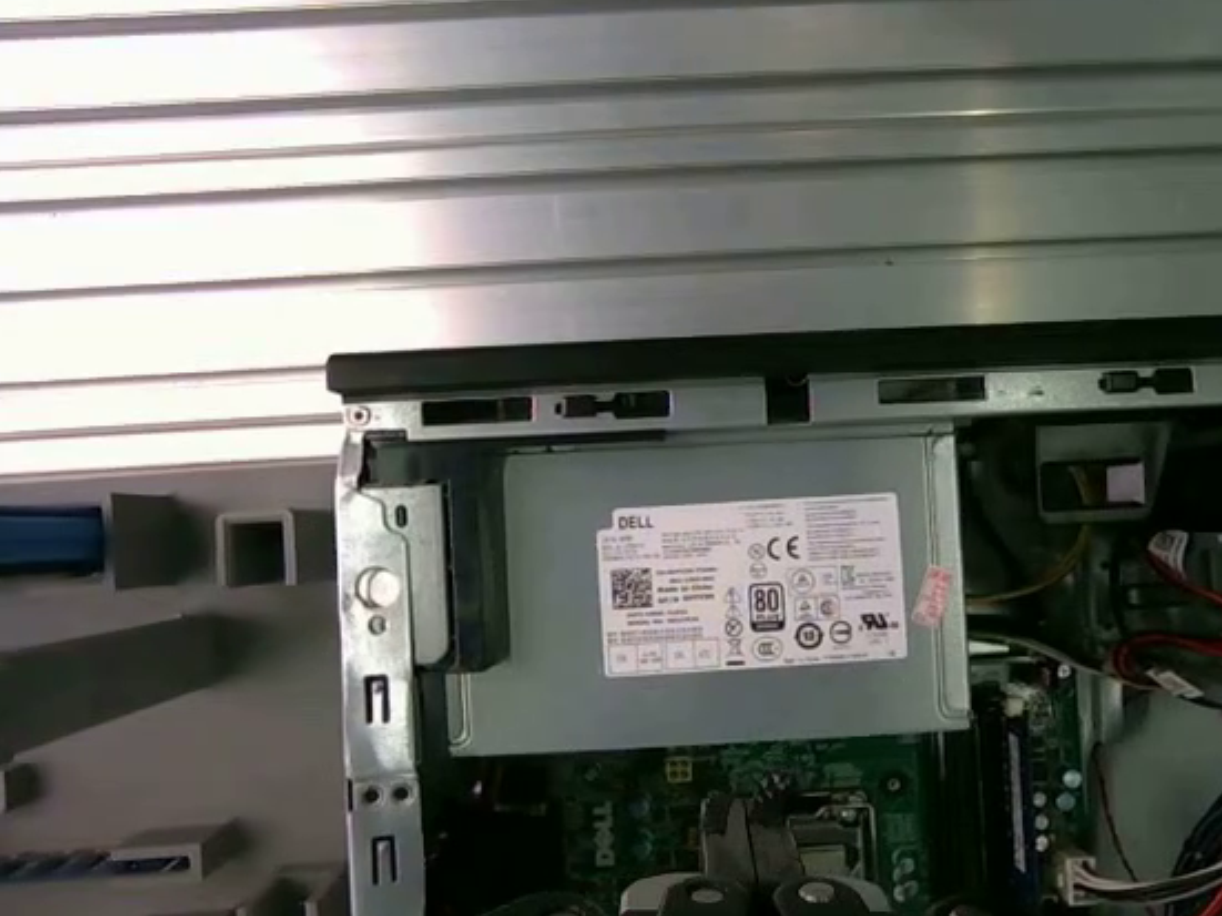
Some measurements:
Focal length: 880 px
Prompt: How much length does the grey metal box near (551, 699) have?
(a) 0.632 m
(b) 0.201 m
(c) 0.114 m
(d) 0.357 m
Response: c

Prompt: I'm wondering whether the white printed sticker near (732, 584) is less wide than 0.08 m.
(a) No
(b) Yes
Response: b

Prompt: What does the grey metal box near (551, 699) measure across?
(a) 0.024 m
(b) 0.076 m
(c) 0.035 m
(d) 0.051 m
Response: b

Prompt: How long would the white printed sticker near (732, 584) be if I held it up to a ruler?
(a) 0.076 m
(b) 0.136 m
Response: a

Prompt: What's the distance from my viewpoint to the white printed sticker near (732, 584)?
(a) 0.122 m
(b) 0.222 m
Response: b

